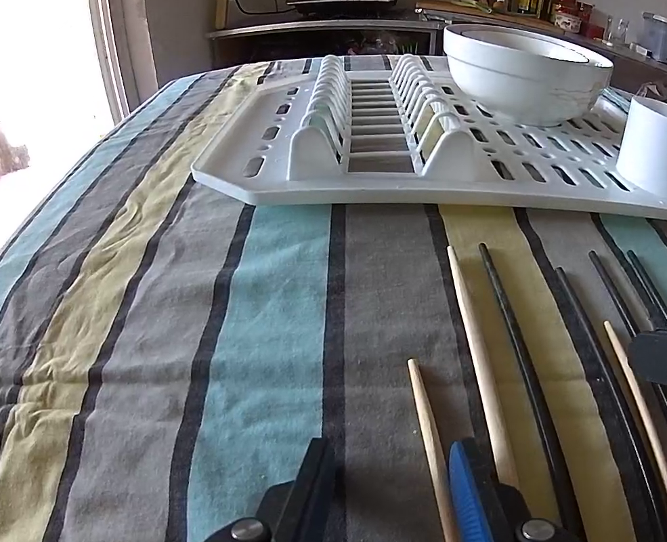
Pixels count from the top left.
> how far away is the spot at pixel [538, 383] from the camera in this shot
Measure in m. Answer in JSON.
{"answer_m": 0.134}
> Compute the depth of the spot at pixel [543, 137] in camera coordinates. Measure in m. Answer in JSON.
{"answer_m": 0.306}
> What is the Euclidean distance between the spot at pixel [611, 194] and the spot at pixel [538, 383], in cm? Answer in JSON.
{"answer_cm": 16.6}
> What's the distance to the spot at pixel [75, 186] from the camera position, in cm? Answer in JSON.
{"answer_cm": 30.8}
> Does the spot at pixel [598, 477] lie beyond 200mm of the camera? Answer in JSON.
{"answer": false}
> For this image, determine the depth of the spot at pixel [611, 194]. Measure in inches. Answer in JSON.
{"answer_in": 8.8}
